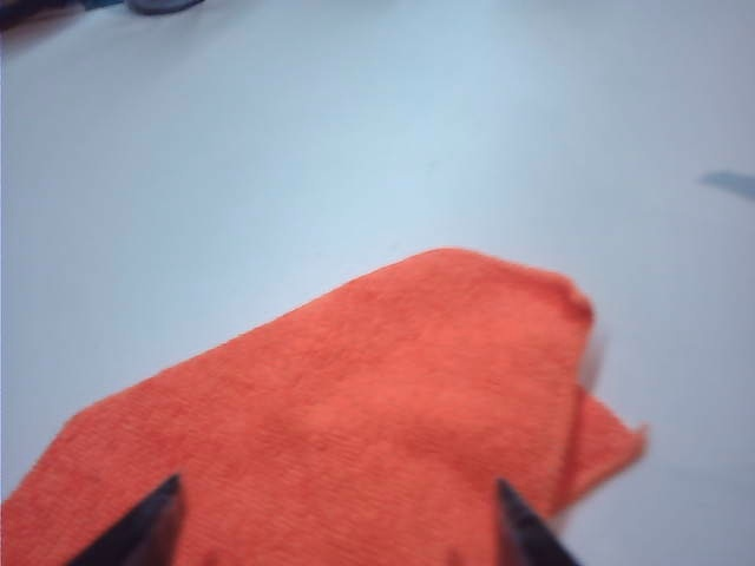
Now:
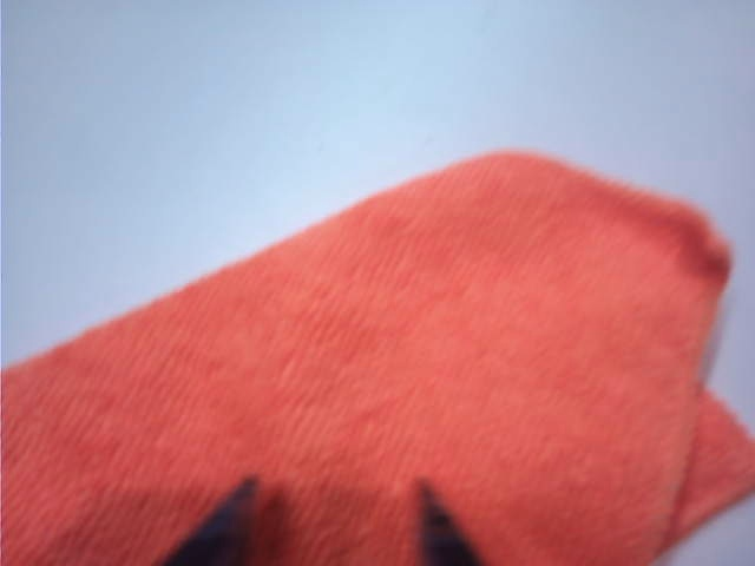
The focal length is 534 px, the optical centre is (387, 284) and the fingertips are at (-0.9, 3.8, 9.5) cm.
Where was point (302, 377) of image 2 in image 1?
[309, 389]
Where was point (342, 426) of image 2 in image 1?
[336, 417]
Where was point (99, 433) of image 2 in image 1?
[172, 429]
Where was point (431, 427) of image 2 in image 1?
[396, 417]
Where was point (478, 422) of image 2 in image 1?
[431, 410]
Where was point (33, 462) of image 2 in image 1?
[127, 449]
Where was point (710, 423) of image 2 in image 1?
[595, 416]
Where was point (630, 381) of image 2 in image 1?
[531, 384]
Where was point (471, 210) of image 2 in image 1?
[419, 285]
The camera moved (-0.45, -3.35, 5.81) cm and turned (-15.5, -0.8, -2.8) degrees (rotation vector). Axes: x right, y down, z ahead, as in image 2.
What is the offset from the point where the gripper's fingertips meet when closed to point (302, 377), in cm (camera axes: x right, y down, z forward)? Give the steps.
In image 1: (309, 389)
Lens distortion: small
Corrected for the turn = (309, 389) rotated by (15.5, 0.8, 2.8) degrees = (316, 239)
Disparity in y = 239 − 377 = -138 px
Pixels from centre = 239 − 284 = -45 px
Depth = (focal length × move down − pixels from centre × move ahead) / disparity = (534 × (-3.35) − (-45) × 5.81) / (-138) = (-1788.9 − (-261.45)) / (-138) = -1527.45 / (-138) = 11.1 cm
Right of the camera = (x − centre x) × depth / focal length = (302 − 387) × 11.1 / 534 = -1.8 cm
Down from the camera = (y − centre y) × depth / focal length = (377 − 284) × 11.1 / 534 = 1.9 cm
Offset = (right, down, depth) − fingertips = (-1.8, 1.9, 11.1) − (-0.9, 3.8, 9.5) = (-0.9, -1.9, 1.6) cm
Between the fingers? no
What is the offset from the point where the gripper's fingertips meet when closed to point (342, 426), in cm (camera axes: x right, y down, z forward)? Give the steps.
In image 1: (336, 417)
Lens distortion: small
Corrected for the turn = (336, 417) rotated by (15.5, 0.8, 2.8) degrees = (342, 267)
Disparity in y = 267 − 426 = -159 px
Pixels from centre = 267 − 284 = -17 px
Depth = (focal length × move down − pixels from centre × move ahead) / disparity = (534 × (-3.35) − (-17) × 5.81) / (-159) = (-1788.9 − (-98.77)) / (-159) = -1690.13 / (-159) = 10.6 cm
Right of the camera = (x − centre x) × depth / focal length = (342 − 387) × 10.6 / 534 = -0.9 cm
Down from the camera = (y − centre y) × depth / focal length = (426 − 284) × 10.6 / 534 = 2.8 cm
Offset = (right, down, depth) − fingertips = (-0.9, 2.8, 10.6) − (-0.9, 3.8, 9.5) = (0.0, -1.0, 1.1) cm
Between the fingers? maybe
